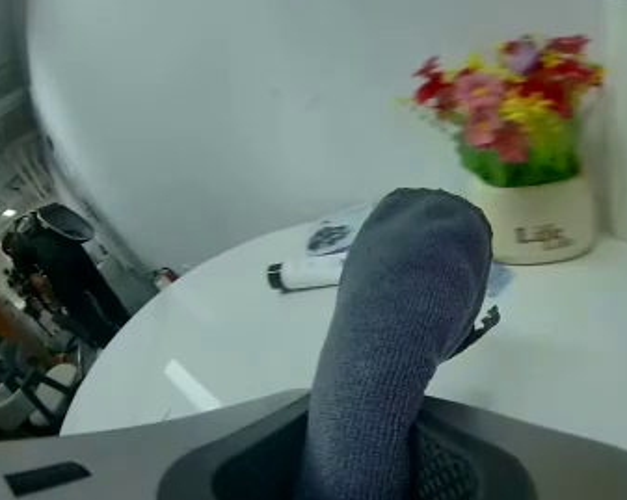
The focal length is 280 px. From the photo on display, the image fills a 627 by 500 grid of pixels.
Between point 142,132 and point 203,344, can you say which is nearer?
point 203,344

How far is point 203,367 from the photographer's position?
1.024ft

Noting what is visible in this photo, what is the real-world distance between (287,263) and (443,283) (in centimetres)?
26.7

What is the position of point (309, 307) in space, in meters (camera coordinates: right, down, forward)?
(-0.005, 0.065, 0.314)

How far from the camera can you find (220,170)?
65.5 centimetres

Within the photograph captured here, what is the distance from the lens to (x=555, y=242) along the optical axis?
188 millimetres

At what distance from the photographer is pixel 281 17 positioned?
0.33m

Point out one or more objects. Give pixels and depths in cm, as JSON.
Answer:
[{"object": "dark blue cloth", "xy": [384, 344], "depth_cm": 7.6}]

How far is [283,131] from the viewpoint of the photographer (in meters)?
0.46

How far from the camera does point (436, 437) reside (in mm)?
64

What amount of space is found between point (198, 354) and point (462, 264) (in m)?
0.34

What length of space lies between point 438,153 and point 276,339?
0.965 ft

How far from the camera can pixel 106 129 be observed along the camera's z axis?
1.01 m

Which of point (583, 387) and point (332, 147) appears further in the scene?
point (332, 147)

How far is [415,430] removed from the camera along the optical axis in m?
0.07

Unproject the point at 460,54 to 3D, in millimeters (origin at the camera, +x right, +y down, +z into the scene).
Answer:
(146, -207, 234)

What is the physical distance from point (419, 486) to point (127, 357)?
0.49m

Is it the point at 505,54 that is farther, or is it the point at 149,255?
the point at 149,255
